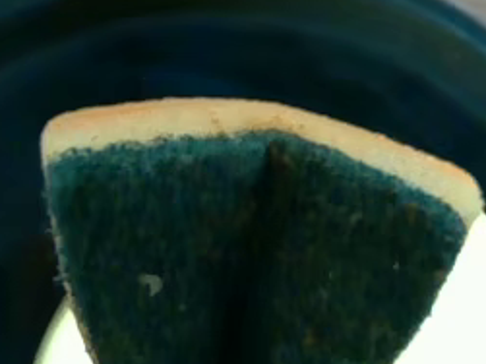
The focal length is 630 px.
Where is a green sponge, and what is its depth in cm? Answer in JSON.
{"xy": [260, 229], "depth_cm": 7.5}
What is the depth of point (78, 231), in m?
0.072
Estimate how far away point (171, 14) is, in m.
0.203
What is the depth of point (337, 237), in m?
0.072
